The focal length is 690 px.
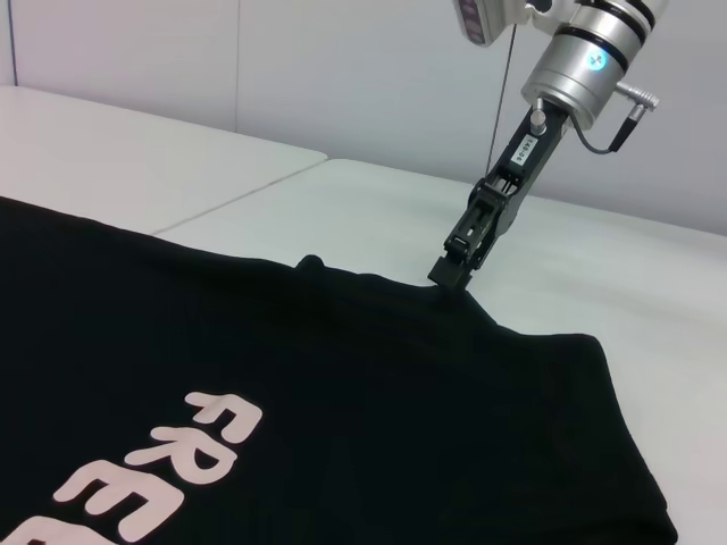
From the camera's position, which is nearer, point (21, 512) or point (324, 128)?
point (21, 512)

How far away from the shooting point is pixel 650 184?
784 millimetres

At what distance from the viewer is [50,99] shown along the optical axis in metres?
0.99

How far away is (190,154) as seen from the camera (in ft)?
2.69

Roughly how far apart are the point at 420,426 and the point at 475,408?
3.8 cm

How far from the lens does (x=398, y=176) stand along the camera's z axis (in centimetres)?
83.7

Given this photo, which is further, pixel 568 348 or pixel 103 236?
pixel 103 236

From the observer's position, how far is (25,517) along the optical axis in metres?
0.29

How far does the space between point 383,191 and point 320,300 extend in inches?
12.24

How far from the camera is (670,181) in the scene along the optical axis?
0.78 m

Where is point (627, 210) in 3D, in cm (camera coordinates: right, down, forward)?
(31.3, -7.5, 80.2)

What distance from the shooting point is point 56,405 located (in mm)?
365

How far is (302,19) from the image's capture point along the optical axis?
0.84 metres

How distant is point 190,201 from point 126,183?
3.11 inches

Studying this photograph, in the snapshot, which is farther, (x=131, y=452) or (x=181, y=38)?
(x=181, y=38)

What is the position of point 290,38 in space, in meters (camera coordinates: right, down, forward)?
(-0.081, -0.294, 0.858)

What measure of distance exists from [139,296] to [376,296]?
0.548ft

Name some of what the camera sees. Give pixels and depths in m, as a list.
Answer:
- shirt [284, 375]: 0.411 m
